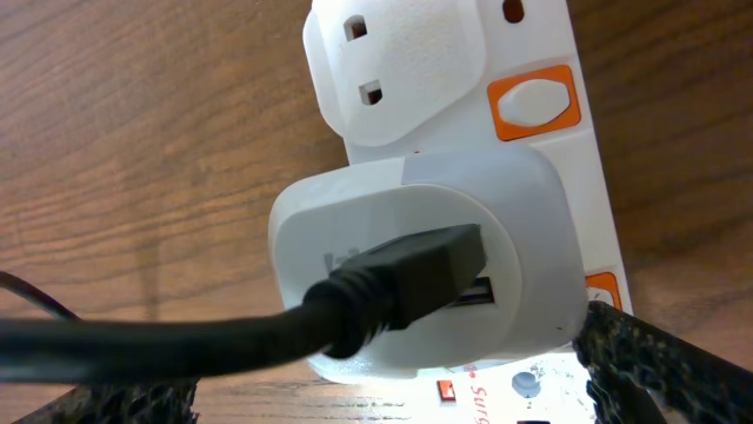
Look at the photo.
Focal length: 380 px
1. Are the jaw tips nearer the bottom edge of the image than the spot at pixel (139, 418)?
No
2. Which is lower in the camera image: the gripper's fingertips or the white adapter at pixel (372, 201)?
The gripper's fingertips
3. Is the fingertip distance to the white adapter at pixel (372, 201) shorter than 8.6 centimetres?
Yes
